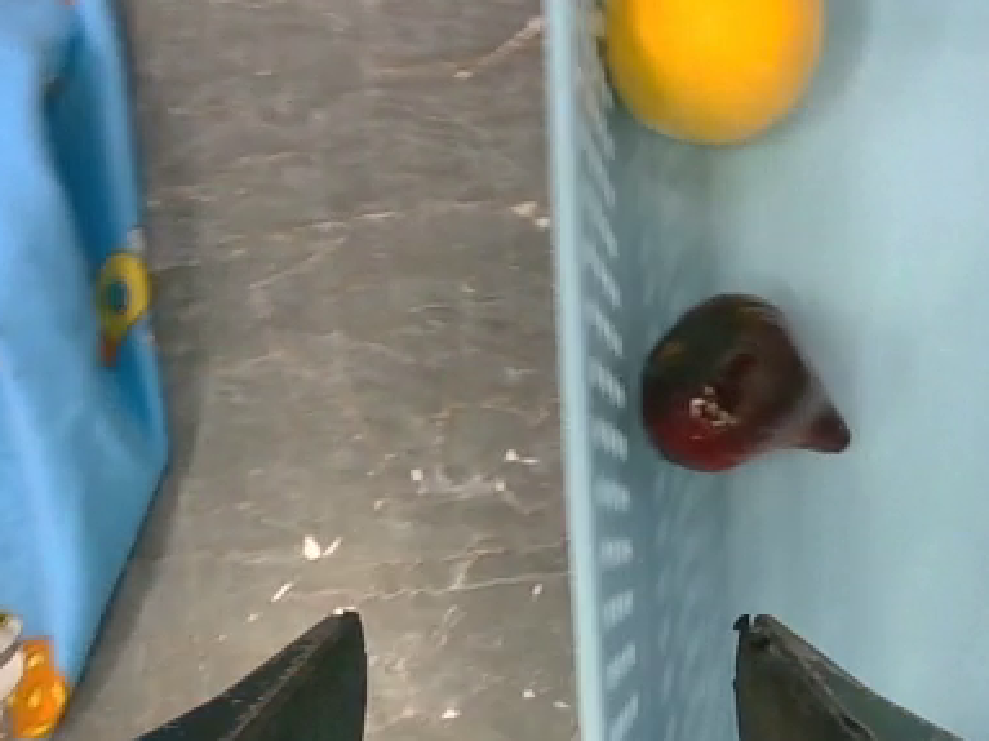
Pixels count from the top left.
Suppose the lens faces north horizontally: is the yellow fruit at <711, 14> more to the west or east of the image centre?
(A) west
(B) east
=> B
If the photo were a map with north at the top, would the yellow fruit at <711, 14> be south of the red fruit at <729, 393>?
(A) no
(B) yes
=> A
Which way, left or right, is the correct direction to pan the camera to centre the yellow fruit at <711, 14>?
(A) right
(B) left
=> A
